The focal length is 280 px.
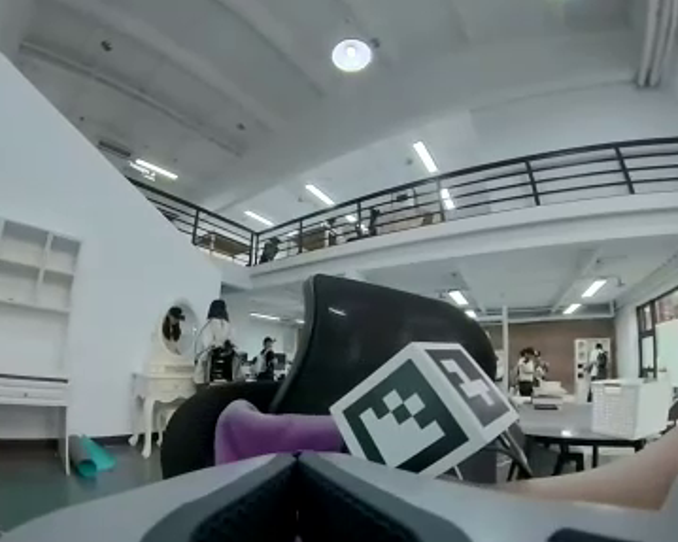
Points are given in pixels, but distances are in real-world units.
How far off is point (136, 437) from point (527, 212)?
4838mm

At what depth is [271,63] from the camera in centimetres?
457.7

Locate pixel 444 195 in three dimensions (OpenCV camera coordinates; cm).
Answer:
(161.8, -117.2, 434.1)

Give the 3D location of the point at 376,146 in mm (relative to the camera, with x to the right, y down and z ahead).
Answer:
(819, -2619, 5925)

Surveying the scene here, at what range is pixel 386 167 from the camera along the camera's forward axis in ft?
21.614

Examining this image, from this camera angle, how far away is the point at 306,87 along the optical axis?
201.49 inches

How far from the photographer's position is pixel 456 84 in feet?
13.829

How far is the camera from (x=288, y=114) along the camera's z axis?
5683 millimetres

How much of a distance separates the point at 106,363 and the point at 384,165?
6399 mm

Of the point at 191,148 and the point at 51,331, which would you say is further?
the point at 191,148

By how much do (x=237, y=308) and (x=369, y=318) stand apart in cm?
640.0

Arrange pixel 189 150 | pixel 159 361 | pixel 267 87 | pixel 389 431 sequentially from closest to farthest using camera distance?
pixel 389 431, pixel 159 361, pixel 267 87, pixel 189 150

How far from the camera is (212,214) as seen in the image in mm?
5017

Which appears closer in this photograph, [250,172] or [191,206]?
[191,206]

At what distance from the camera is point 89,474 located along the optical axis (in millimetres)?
1244

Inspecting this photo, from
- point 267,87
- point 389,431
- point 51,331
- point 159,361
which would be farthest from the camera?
point 267,87

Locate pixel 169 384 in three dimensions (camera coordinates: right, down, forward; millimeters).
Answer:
(-1574, 1030, 2207)

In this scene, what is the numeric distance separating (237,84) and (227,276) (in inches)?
147.55

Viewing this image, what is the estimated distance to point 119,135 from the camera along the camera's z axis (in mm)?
5216

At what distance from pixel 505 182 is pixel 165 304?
4677 mm

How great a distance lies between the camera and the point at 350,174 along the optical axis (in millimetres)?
6840

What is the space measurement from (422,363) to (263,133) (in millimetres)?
6911
